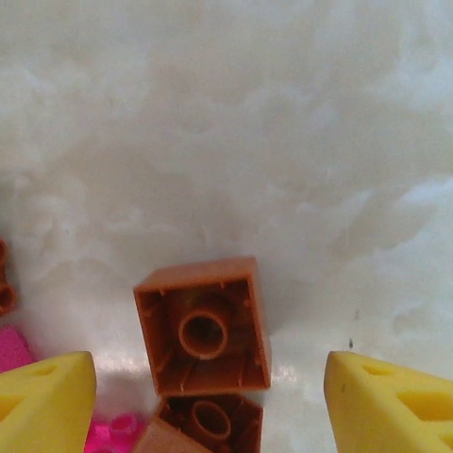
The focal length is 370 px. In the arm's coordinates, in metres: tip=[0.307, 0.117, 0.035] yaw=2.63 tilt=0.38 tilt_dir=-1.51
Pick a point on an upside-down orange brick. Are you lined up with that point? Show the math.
Upside-down orange brick: pixel (204, 327)
Where the gripper would land: (217, 352)
Error right in the image ≈ -0.006 m
Error up in the image ≈ 0.004 m
Image right, in the arm's axes = (cos(yaw), sin(yaw)) = (cos(2.63), sin(2.63)) = (-0.872, 0.490)
Image up, in the arm's axes = (-sin(yaw), cos(yaw)) = (-0.490, -0.872)
Move = error right × image right + error up × image up = -0.006 × (-0.872, 0.490) + 0.004 × (-0.490, -0.872) = (0.003, -0.006) m
Goal = tip + move = (0.307, 0.117) + (0.003, -0.006) = (0.310, 0.111) m
Length of the move = √(0.003² + (-0.006)²) = 0.007 m
Lined up (within 0.02 m)? 0.007 < 0.02, so yes
